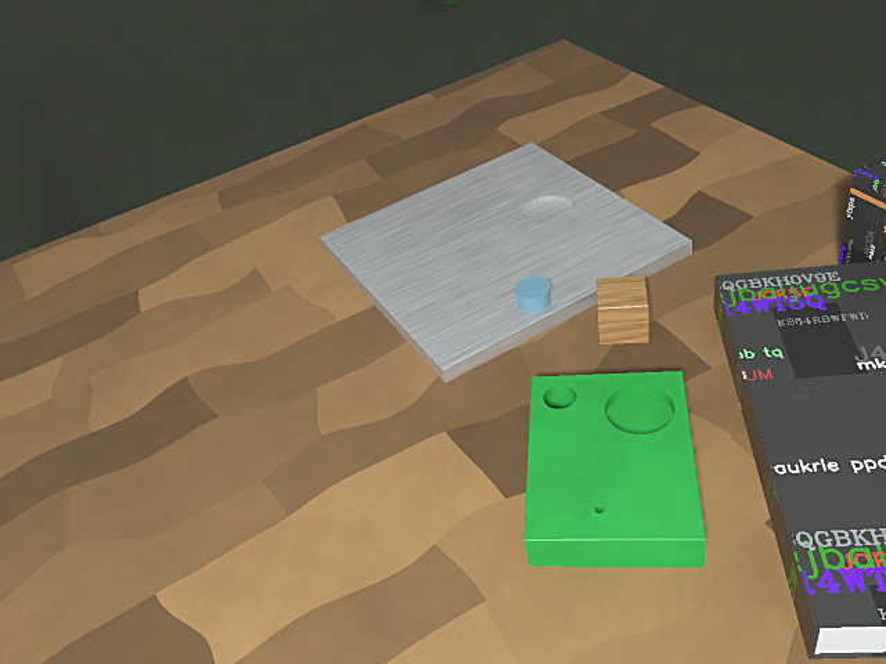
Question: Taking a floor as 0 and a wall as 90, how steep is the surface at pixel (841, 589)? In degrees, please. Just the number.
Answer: 0

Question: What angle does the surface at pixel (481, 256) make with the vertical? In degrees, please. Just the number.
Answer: 90

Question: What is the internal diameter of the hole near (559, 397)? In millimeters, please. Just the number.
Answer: 18

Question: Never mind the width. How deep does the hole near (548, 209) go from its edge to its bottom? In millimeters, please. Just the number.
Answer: 4

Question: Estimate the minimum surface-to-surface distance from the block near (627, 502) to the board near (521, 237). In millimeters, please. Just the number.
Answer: 49

